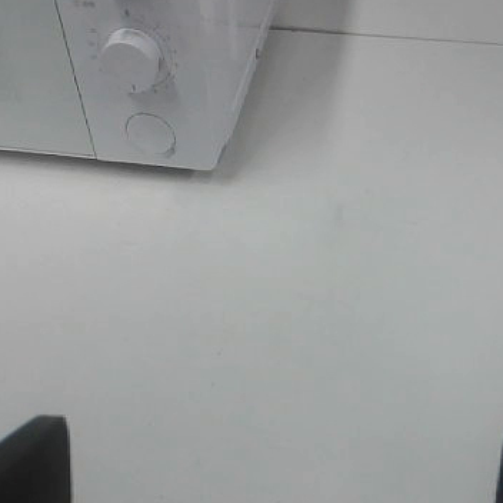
Operator: To centre the round button at x=153, y=136 by trimming the frame, which side should I trim, right or left?
Robot: right
Operator: Which gripper side, left or right, should face the round button at x=153, y=136 for a sideways push, as the camera sees it?
Robot: left
